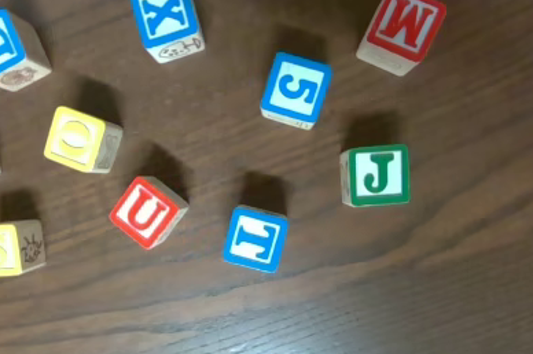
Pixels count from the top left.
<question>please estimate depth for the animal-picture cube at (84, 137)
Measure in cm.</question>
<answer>24.5 cm</answer>
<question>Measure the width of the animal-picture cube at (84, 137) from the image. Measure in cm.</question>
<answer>3.8 cm</answer>
